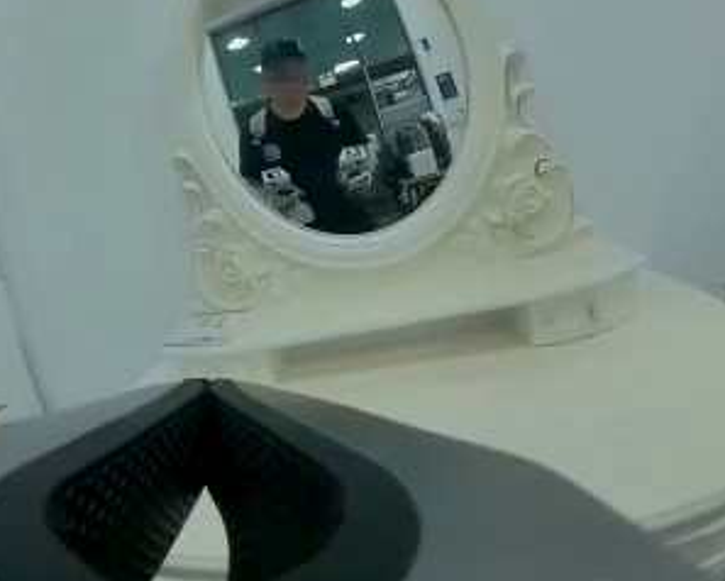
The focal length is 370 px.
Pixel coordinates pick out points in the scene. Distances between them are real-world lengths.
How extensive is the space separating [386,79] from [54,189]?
2.496ft

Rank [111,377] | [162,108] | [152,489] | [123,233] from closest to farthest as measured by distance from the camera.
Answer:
[152,489] → [162,108] → [123,233] → [111,377]

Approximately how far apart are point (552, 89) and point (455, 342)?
42.3 cm

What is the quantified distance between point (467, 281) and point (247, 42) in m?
0.545

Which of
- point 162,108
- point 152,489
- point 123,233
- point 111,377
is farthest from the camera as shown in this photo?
point 111,377

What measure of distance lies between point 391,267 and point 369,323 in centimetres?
12.1

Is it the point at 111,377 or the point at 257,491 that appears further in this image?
the point at 111,377

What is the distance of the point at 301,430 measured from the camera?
0.261 feet

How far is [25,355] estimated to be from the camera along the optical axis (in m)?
0.762

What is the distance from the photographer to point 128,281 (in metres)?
0.683

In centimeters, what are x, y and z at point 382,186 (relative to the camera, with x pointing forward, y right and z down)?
(62.6, 3.8, -17.1)

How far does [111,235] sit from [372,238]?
54.2 centimetres

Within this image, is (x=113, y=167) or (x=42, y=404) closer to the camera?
(x=113, y=167)

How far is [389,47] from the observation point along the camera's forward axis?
1.806 feet

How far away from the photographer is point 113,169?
0.606 m

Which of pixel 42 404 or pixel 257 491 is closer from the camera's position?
pixel 257 491

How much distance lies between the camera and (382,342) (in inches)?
25.22

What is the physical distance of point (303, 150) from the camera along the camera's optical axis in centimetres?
60.3

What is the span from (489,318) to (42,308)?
3.282ft

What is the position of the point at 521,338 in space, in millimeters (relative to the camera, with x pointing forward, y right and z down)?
(588, 238, 74)

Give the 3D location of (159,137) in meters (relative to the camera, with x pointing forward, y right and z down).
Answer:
(0.584, -0.373, -0.286)

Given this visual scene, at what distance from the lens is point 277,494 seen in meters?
0.077

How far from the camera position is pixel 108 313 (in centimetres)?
71.1
